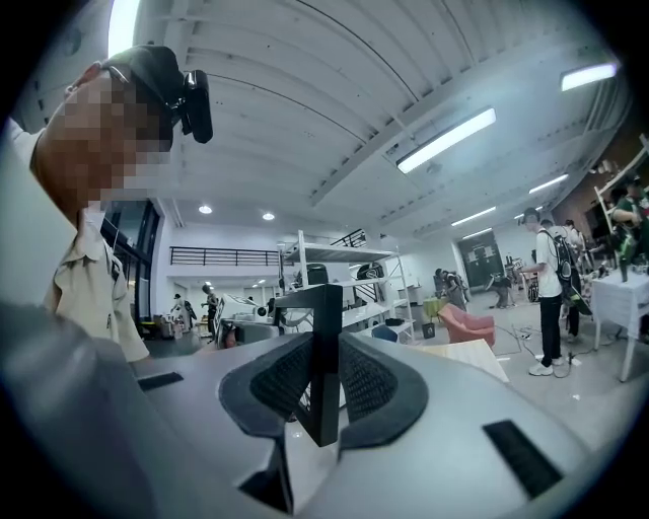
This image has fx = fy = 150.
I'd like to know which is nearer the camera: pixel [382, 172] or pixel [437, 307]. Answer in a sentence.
Between pixel [382, 172] and pixel [437, 307], the one closer to the camera is pixel [382, 172].
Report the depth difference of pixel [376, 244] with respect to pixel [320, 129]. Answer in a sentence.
Subtracting the depth of pixel [320, 129] from that of pixel [376, 244] gives 1.98 m.
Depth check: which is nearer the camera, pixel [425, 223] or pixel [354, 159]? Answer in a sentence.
Between pixel [425, 223] and pixel [354, 159], the lens is nearest to pixel [354, 159].
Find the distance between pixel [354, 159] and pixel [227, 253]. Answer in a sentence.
Measured point to point, pixel [354, 159] and pixel [227, 253] are 7.14 m apart.
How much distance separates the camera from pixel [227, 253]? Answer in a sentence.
The depth of pixel [227, 253] is 6.62 m.
